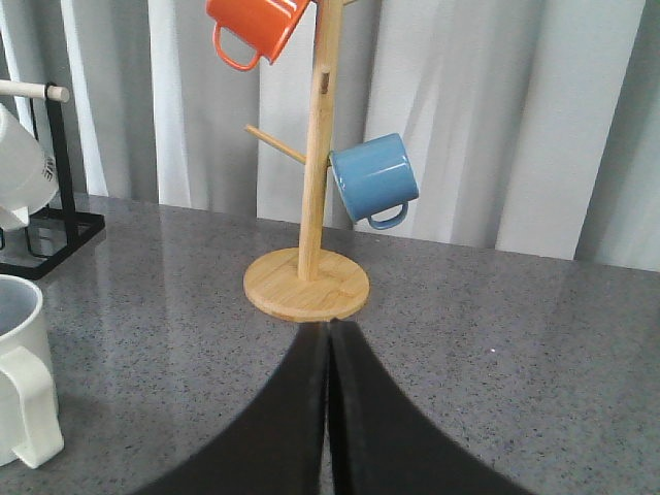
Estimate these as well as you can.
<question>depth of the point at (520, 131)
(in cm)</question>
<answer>58.8 cm</answer>
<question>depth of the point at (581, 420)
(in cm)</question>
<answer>39.9 cm</answer>
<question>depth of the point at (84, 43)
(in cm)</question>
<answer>61.2 cm</answer>
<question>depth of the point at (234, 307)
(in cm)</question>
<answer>49.4 cm</answer>
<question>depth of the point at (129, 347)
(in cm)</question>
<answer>43.3 cm</answer>
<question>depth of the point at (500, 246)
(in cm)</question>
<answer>65.7 cm</answer>
